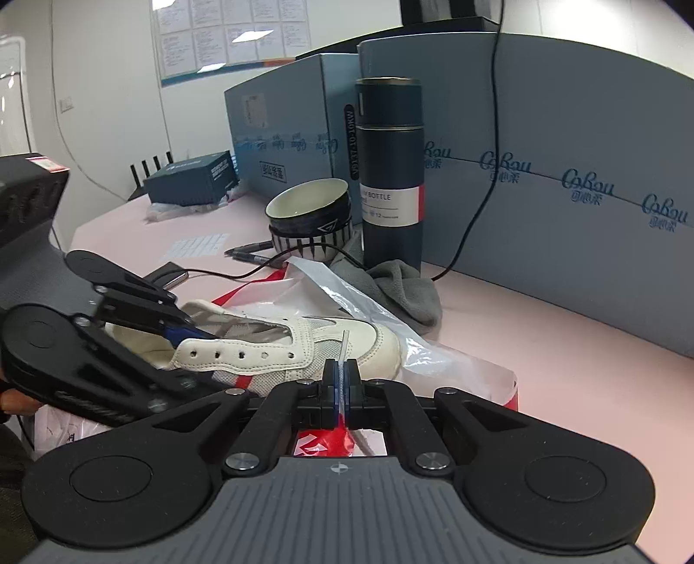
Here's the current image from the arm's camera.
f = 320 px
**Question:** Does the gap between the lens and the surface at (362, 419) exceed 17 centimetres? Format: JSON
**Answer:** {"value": false}

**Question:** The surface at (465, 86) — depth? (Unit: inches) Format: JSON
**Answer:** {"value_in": 10.2}

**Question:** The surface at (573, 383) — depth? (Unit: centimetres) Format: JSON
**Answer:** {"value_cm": 22.1}

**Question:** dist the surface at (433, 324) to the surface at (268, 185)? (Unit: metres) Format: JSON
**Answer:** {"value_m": 0.551}

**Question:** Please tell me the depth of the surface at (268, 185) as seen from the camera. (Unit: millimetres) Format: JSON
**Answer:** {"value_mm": 700}

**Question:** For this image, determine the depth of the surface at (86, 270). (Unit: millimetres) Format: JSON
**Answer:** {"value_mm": 161}

